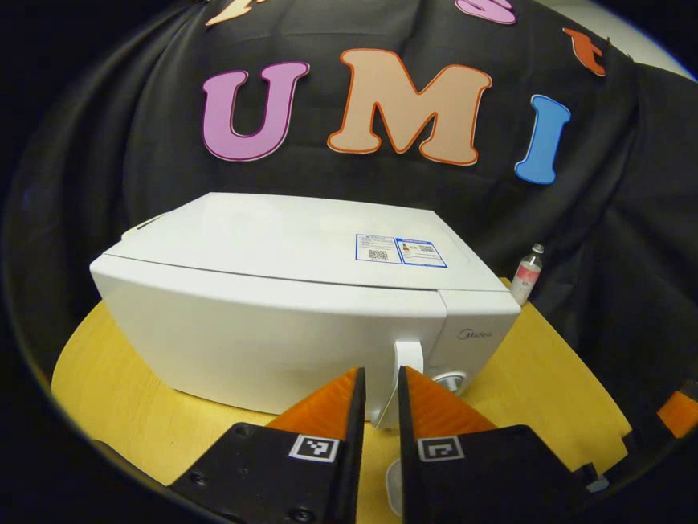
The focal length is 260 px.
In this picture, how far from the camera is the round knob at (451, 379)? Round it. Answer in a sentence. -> I'd say 20 cm.
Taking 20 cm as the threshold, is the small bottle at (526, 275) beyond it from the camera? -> yes
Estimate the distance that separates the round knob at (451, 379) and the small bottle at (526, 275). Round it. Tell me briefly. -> Best guess: 40 cm.
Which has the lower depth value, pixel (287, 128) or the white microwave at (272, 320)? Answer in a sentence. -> That would be the white microwave at (272, 320).
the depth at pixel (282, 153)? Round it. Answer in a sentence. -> Pixel (282, 153) sits about 53 cm away.
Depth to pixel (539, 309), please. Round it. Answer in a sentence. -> I'd estimate 67 cm.
